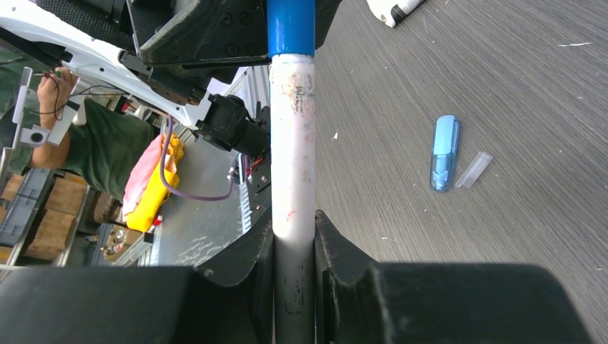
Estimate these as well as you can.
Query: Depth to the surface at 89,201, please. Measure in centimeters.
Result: Around 372.1 cm.
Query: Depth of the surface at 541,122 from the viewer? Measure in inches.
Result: The surface at 541,122 sits about 11.5 in away.
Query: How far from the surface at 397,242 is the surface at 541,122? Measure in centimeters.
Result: approx 18.4 cm
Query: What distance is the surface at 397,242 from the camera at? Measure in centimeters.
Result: Approximately 35.2 cm.
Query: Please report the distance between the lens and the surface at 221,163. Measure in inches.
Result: Around 28.8 in.
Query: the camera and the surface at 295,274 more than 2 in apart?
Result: Yes.
